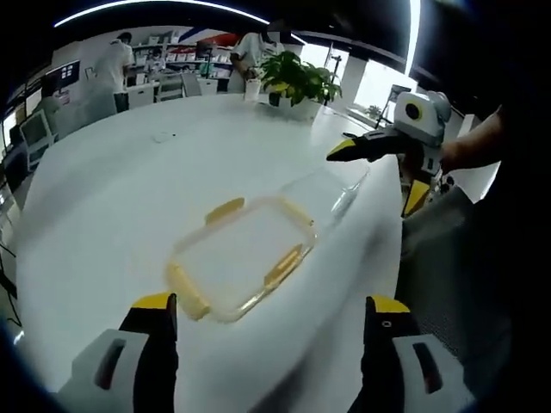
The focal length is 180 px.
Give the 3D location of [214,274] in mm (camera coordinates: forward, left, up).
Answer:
(184, 63, -66)

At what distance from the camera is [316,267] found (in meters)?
0.22

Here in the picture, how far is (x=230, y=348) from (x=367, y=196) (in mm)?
401

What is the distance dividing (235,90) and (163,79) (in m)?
1.96

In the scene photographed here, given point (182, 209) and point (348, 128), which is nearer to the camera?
point (182, 209)

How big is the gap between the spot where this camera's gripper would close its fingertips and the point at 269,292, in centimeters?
6.9

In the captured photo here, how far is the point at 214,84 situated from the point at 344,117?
2552 millimetres

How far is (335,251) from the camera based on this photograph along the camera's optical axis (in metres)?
0.25

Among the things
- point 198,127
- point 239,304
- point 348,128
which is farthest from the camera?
point 348,128

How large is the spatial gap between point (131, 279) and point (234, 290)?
122 millimetres

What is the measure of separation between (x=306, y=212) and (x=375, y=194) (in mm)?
244

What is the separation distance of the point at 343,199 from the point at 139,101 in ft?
10.63

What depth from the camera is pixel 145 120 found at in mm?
496

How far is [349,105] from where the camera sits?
4470mm

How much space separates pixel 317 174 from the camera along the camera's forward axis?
402 millimetres

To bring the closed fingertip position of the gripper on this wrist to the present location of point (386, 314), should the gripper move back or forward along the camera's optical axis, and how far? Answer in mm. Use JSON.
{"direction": "back", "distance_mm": 52}

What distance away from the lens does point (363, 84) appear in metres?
3.93

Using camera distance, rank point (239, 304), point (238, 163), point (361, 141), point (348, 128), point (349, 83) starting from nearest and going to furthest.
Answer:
point (239, 304), point (361, 141), point (238, 163), point (348, 128), point (349, 83)

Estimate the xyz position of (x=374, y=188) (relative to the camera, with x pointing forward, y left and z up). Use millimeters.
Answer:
(433, -274, 65)

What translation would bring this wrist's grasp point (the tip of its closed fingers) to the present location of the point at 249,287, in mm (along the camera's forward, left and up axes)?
(58, 23, -29)

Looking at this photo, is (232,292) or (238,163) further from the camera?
(238,163)

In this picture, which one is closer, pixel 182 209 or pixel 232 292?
pixel 232 292

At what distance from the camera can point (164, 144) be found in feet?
1.22

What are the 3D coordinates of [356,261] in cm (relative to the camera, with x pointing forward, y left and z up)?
(24.1, -12.3, -7.0)

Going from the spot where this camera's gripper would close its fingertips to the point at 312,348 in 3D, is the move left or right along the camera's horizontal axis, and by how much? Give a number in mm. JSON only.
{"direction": "right", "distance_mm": 42}

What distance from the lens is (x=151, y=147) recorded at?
35.2 cm

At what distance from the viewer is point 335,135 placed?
730 millimetres
